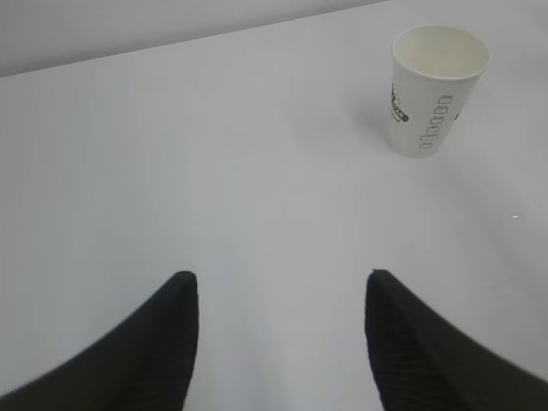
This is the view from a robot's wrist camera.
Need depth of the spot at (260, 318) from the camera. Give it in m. About 0.363 m
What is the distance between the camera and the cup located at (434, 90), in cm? About 37.8 cm
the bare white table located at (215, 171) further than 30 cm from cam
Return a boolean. True
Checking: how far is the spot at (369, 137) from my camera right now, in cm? About 49.0 cm
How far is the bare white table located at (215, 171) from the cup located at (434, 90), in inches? About 9.4 in
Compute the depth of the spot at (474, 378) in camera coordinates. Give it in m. About 0.070 m
